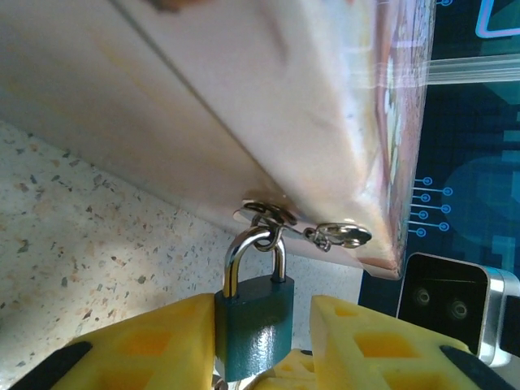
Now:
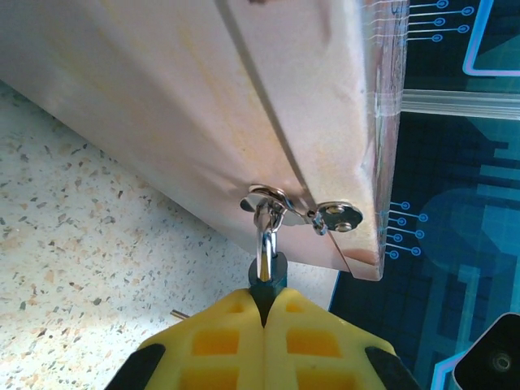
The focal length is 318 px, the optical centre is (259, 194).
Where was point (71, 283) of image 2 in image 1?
[113, 258]
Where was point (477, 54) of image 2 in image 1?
[490, 13]
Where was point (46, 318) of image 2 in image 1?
[90, 298]
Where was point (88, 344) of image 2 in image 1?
hidden
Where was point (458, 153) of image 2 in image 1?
[478, 121]
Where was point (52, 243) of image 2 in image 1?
[89, 209]
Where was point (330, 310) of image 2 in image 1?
[360, 296]
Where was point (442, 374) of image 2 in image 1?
hidden
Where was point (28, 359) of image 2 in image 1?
hidden
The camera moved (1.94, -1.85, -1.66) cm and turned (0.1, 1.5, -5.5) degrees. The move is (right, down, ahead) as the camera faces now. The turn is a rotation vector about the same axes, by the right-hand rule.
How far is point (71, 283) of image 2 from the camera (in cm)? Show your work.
In image 1: (113, 258)
Lens distortion: small
With the camera's turn undone = (113, 258) rotated by (-0.1, -1.5, 5.5) degrees = (97, 245)
Shift in y = 245 - 283 = -38 px
Pixels from centre = 245 - 194 = 51 px
Depth = (focal length * move down - pixels from centre * move ahead) / shift = (318 * (-1.85) - 51 * (-1.66)) / (-38) = (-588.3 - (-84.66)) / (-38) = -503.64 / (-38) = 13.3 cm
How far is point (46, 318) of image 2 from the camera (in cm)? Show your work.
In image 1: (90, 298)
Lens distortion: small
With the camera's turn undone = (90, 298) rotated by (-0.1, -1.5, 5.5) degrees = (70, 283)
Shift in y = 283 - 318 = -35 px
Pixels from centre = 283 - 194 = 89 px
Depth = (focal length * move down - pixels from centre * move ahead) / shift = (318 * (-1.85) - 89 * (-1.66)) / (-35) = (-588.3 - (-147.74)) / (-35) = -440.56 / (-35) = 12.6 cm
